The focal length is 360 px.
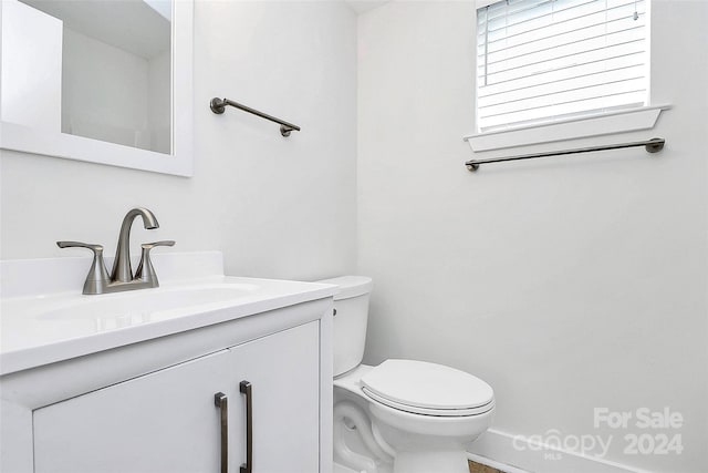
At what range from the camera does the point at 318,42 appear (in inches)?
64.2

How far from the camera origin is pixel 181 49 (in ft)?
3.49

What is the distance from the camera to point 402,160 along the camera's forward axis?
1.77 m

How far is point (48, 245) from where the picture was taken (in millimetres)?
811

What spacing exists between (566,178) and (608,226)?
0.75 feet

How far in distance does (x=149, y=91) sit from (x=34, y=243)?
494 millimetres

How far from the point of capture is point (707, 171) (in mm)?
1181

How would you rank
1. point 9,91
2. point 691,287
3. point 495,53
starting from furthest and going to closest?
point 495,53, point 691,287, point 9,91

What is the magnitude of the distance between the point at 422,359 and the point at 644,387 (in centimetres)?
83

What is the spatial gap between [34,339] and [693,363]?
5.67ft

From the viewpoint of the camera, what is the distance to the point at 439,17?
166cm

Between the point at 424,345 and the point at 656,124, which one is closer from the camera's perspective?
the point at 656,124

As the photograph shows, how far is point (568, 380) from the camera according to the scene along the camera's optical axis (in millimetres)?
1389

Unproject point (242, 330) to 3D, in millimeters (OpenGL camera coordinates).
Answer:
(-208, -176, -670)

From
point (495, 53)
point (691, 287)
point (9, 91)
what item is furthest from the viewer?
point (495, 53)

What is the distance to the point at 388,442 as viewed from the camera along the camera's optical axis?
1220 mm

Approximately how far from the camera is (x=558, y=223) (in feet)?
4.62

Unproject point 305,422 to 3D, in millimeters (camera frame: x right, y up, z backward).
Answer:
(-112, -431, -833)

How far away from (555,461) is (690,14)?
5.44 feet

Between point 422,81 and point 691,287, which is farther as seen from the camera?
point 422,81

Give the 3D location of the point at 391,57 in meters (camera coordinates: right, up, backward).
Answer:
(0.19, 0.90, -1.80)

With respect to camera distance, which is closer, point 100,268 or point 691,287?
point 100,268

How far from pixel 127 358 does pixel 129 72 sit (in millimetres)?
835
